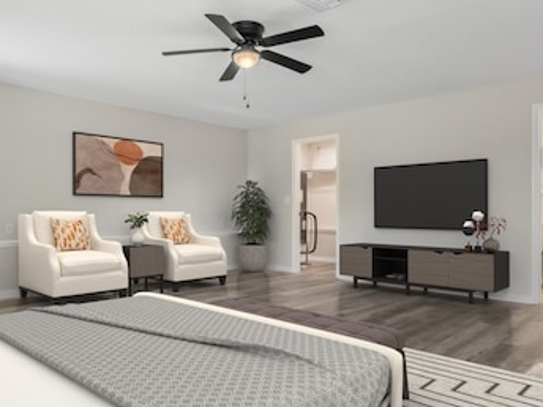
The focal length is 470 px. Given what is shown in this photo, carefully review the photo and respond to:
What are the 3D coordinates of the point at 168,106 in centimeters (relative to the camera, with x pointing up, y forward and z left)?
(125, 620, 137)

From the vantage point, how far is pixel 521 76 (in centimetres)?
509

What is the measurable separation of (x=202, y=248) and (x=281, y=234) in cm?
195

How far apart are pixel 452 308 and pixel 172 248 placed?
10.5 ft

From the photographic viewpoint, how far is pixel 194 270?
5.69 meters

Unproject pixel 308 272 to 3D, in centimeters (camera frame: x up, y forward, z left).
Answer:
(-112, 745, -58)

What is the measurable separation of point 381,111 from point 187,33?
3320mm

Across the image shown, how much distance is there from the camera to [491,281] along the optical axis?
4823 mm

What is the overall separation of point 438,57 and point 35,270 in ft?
14.5

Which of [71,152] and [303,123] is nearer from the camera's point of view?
[71,152]

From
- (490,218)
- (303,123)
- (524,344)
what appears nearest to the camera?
(524,344)

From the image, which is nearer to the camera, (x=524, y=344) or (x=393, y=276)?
(x=524, y=344)

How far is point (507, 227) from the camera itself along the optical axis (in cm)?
522

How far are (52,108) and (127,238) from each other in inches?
72.7

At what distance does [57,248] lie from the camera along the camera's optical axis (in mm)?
4963

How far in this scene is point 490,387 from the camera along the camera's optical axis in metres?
2.53

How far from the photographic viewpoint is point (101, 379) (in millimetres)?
1275

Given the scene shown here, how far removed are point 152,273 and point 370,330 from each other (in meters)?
3.76

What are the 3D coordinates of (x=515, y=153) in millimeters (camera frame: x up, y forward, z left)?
(515, 5201, -2617)

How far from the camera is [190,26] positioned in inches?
142

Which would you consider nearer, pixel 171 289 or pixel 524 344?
pixel 524 344

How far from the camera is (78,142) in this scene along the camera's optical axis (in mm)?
5728

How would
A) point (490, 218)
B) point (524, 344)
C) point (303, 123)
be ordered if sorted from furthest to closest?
point (303, 123) > point (490, 218) > point (524, 344)
